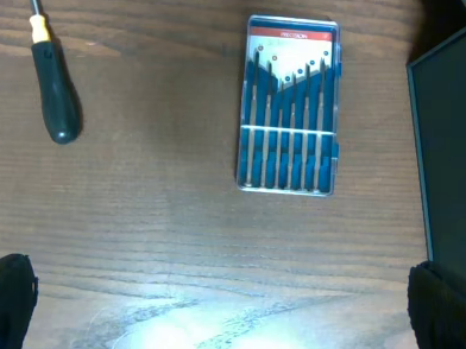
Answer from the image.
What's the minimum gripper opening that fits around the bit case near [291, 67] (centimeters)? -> 7.1
